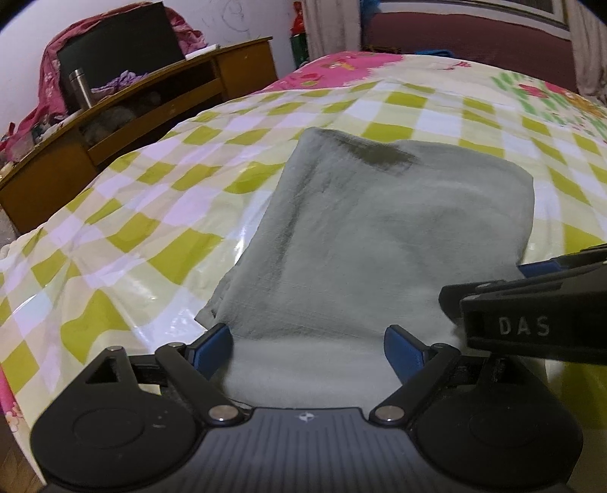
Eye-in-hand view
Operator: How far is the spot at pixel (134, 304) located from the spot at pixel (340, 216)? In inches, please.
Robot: around 6.6in
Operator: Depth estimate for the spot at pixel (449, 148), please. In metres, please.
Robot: around 0.184m
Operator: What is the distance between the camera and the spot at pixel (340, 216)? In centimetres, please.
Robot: around 17.9cm
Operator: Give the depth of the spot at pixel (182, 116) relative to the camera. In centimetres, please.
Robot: around 89.7cm
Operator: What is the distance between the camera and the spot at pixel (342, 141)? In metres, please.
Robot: around 0.190m
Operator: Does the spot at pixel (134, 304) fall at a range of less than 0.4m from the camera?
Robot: yep
